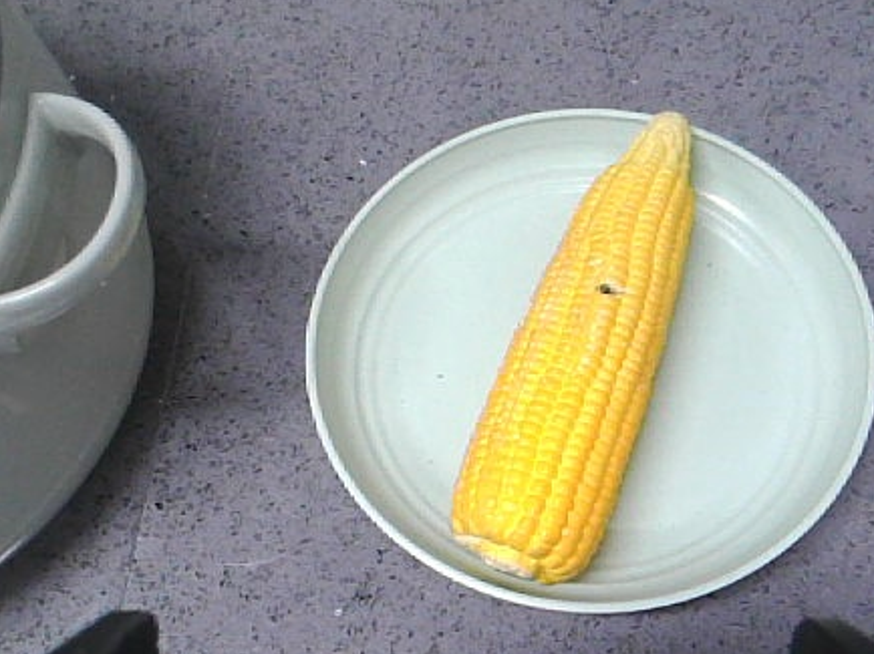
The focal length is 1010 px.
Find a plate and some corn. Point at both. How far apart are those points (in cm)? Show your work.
Plate: at (752, 439), depth ≈ 35.1 cm
Corn: at (536, 489), depth ≈ 30.6 cm
Offset in the image plane ≈ 7.9 cm
Depth offset = 35.1 - 30.6 = 4.5 cm
Straight-line distance = sqrt(offset in the image plane^2 + depth offset^2) = sqrt(7.9^2 + 4.5^2) = 9.1 cm
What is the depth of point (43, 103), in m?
0.276
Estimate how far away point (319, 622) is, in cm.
34.2
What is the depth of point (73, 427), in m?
0.320
